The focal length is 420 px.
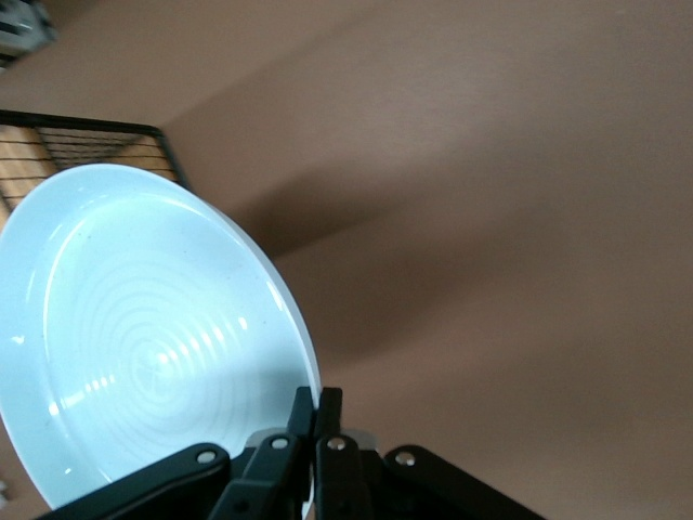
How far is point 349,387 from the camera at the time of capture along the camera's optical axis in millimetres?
466

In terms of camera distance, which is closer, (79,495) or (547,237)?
(79,495)

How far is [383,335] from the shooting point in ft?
1.451

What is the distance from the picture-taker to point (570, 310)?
0.399 metres

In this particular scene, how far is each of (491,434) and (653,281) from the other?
221 mm

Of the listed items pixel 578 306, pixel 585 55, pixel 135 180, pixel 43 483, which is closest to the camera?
pixel 135 180

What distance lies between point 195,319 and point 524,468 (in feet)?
1.377

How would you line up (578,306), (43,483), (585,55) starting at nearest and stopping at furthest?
(43,483) → (585,55) → (578,306)

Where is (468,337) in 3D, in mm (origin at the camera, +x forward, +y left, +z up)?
(425, -121, -77)

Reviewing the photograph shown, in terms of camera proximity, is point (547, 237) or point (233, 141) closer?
point (547, 237)

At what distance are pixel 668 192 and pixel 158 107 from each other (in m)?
0.484

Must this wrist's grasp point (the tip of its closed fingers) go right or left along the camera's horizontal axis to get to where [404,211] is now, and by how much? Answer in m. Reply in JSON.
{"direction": "right", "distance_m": 0.064}

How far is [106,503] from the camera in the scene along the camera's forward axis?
94 mm

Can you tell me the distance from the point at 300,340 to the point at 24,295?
149mm

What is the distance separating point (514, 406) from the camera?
435 mm

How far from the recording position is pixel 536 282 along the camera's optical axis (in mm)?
398

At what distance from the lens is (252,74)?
398 mm

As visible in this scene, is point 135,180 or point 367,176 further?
point 367,176

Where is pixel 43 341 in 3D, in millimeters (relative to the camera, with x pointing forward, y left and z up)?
(211, 156, -41)

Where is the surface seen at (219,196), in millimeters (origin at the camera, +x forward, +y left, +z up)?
(437, 136, 68)

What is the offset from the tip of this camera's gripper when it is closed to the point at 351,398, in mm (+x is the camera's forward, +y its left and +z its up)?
(306, -13, -93)

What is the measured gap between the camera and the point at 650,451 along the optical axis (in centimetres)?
42.0

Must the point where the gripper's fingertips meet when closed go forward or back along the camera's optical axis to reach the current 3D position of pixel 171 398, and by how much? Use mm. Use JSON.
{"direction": "forward", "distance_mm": 37}

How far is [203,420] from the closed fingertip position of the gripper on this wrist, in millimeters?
68

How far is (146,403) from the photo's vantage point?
205mm

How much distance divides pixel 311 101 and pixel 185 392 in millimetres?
293

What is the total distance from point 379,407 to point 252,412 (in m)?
0.305
